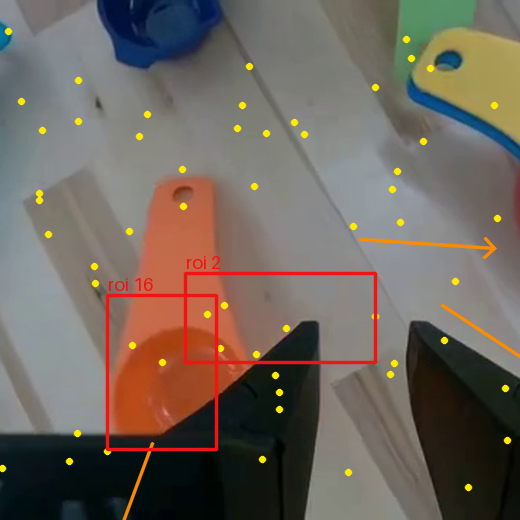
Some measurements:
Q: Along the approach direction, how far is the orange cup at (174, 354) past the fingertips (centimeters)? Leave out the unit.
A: 7.7
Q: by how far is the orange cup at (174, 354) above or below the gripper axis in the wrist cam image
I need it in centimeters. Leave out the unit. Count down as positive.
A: 5.1
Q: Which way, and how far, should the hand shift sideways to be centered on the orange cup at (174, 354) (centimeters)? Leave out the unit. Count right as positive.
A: -7.5
